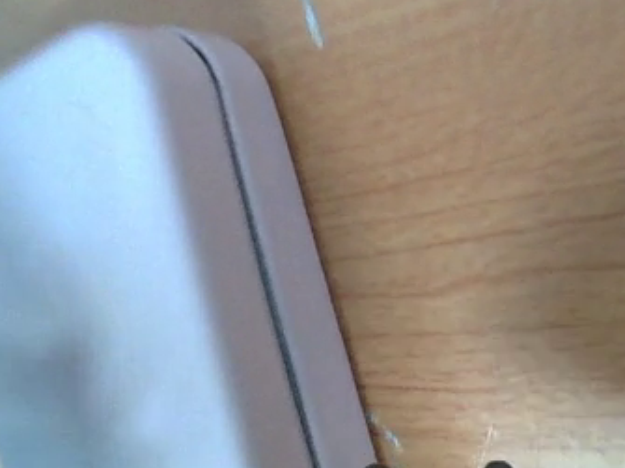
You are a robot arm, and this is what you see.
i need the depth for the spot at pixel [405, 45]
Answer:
Roughly 11.8 cm.
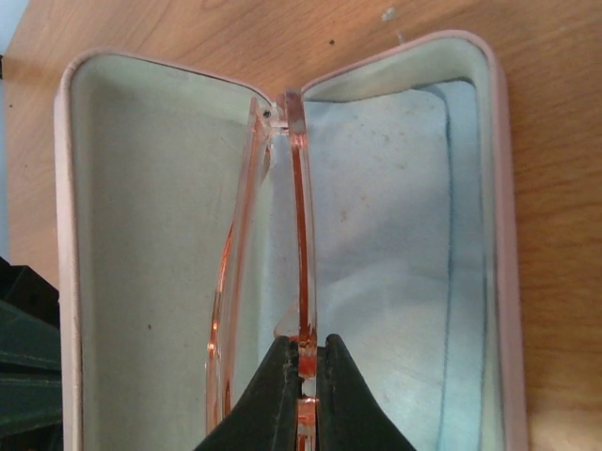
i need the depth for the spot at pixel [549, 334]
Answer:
Roughly 9.2 cm.
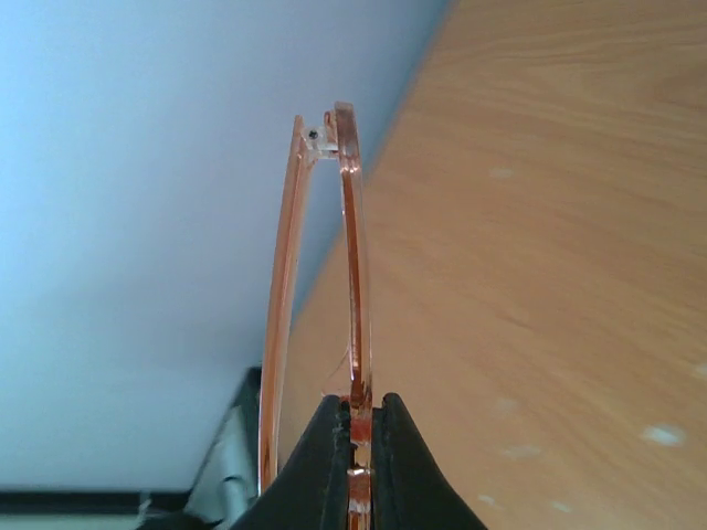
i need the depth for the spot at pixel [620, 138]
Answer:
Roughly 27.2 cm.
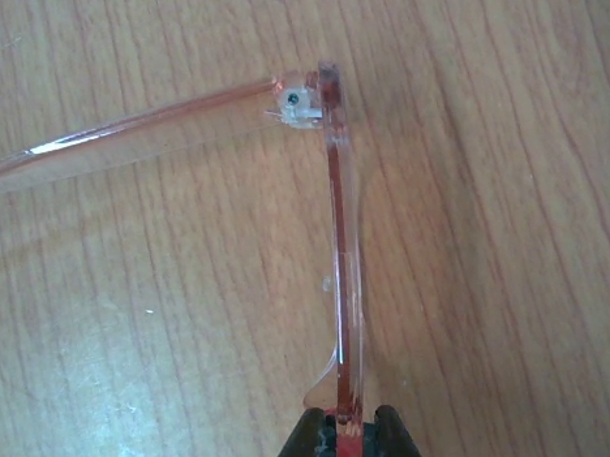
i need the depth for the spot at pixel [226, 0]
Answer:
Roughly 13.4 cm.
